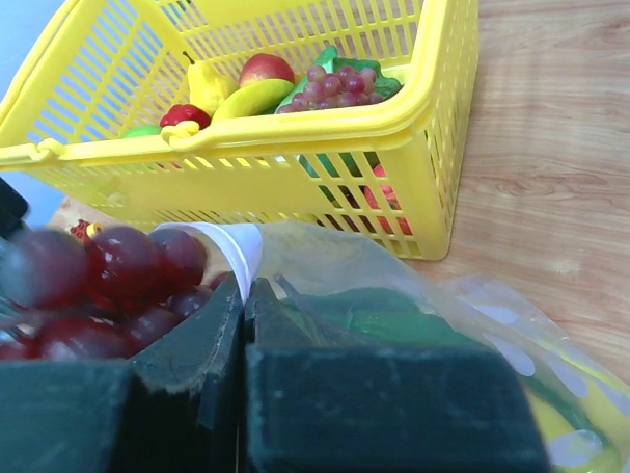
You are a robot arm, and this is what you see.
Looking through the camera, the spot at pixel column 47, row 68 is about 45 cm away.
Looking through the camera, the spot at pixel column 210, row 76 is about 60 cm away.
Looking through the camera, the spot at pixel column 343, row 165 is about 27 cm away.
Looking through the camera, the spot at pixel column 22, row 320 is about 12 cm away.
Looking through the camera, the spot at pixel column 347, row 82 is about 43 cm away.
